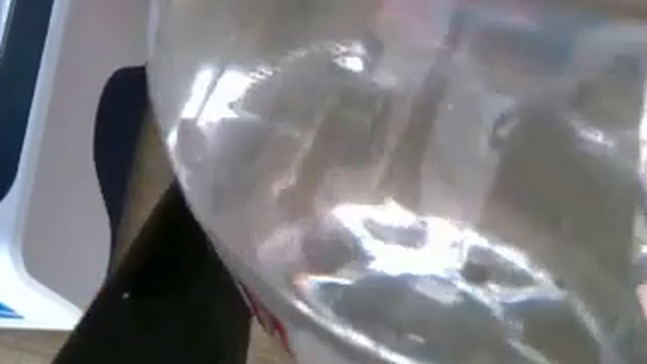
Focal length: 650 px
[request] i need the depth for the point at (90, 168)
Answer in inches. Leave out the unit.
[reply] 6.8
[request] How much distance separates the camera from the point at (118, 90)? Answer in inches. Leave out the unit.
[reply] 7.3
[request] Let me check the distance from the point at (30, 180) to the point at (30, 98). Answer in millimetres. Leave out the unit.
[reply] 18
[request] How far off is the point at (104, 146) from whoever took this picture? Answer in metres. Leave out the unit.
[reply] 0.179
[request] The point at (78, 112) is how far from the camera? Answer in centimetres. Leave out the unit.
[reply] 16.2
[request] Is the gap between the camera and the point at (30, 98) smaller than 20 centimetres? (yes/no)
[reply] Yes.
